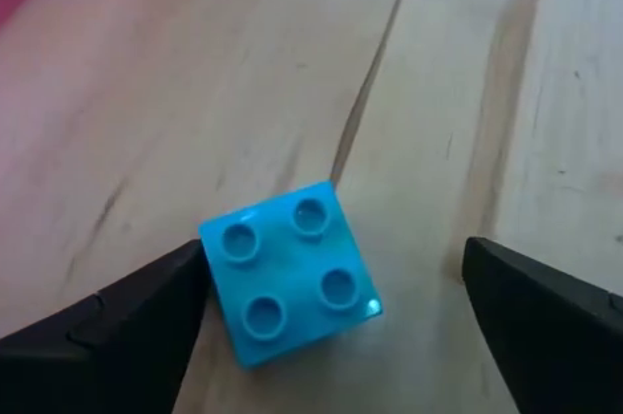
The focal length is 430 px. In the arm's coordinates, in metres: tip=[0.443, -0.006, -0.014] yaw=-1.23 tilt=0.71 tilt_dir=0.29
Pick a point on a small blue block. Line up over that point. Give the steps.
Small blue block: pixel (290, 274)
Going straight down, the gripper lands at: (339, 255)
Offset right in the image: about -0.013 m
Offset up in the image: about -0.008 m
Image right, in the arm's axes = (cos(yaw), sin(yaw)) = (cos(-1.23), sin(-1.23)) = (0.334, -0.942)
Image up, in the arm's axes = (-sin(yaw), cos(yaw)) = (0.942, 0.334)
Move = offset right * image right + offset up * image up = -0.013 * (0.334, -0.942) + (-0.008) * (0.942, 0.334) = (-0.012, 0.010) m
Target = tip + move = (0.443, -0.006) + (-0.012, 0.010) = (0.431, 0.004) m
Distance to move = sqrt((-0.012)^2 + 0.010^2) = 0.016 m
Lined up already (within 0.02 m)? 0.016 < 0.02, so yes
